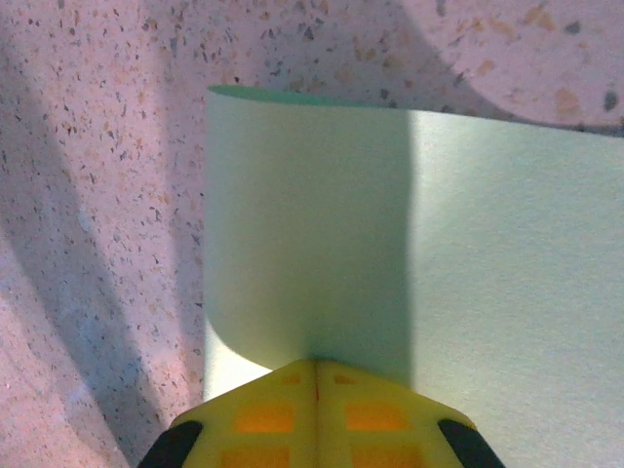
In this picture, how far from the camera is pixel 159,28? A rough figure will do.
About 10 centimetres

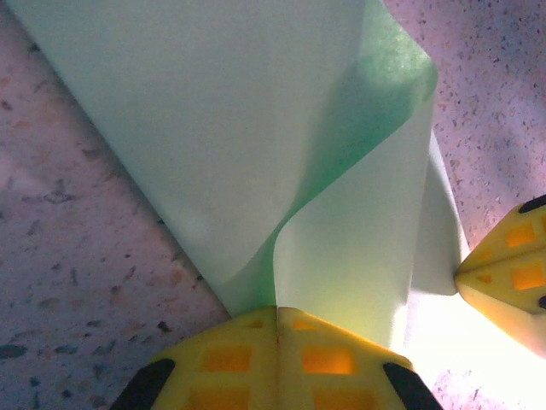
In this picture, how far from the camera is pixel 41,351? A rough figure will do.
About 7 centimetres

